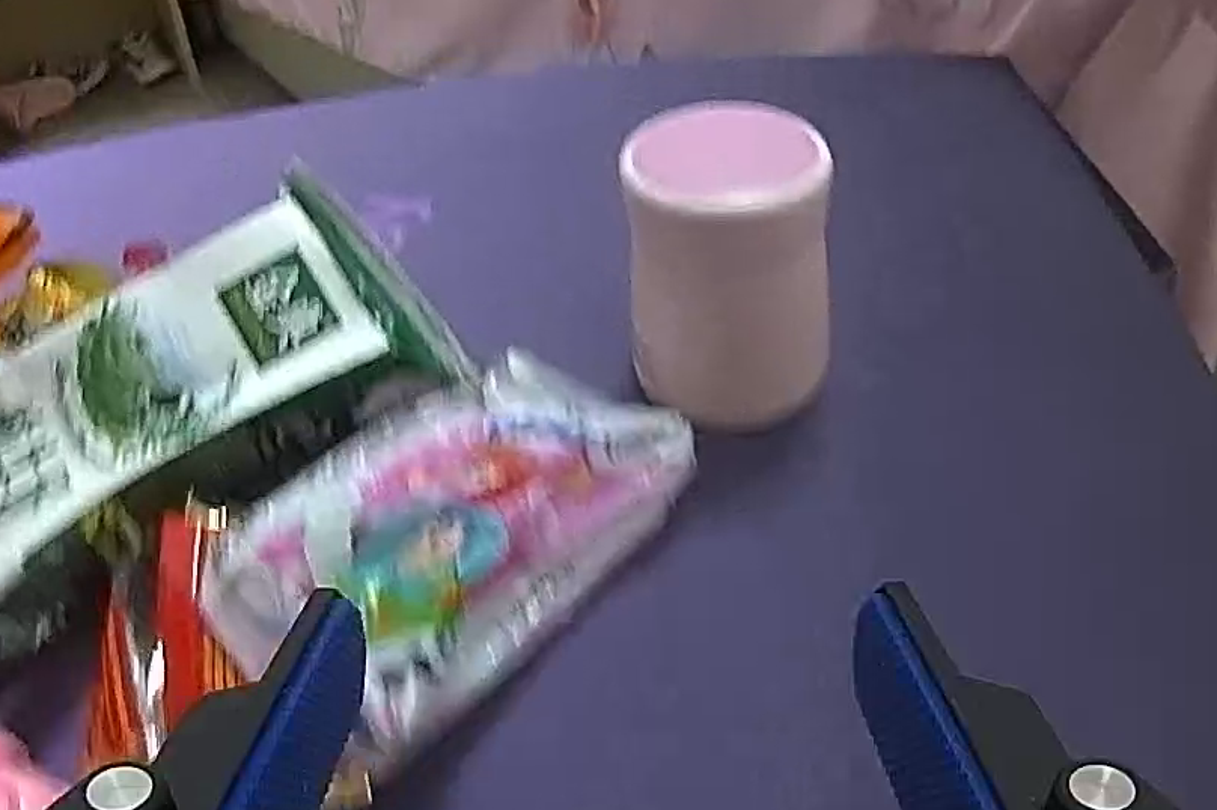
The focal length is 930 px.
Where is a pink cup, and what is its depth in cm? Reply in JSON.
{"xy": [729, 264], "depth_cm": 20.7}
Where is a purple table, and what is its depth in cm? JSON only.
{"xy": [910, 414], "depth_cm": 23.5}
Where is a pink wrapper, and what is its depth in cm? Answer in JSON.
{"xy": [458, 550], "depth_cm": 18.5}
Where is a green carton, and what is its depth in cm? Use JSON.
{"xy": [157, 414], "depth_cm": 21.5}
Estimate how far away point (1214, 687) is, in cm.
16.5
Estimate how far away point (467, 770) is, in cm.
17.5
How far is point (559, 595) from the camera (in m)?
0.20
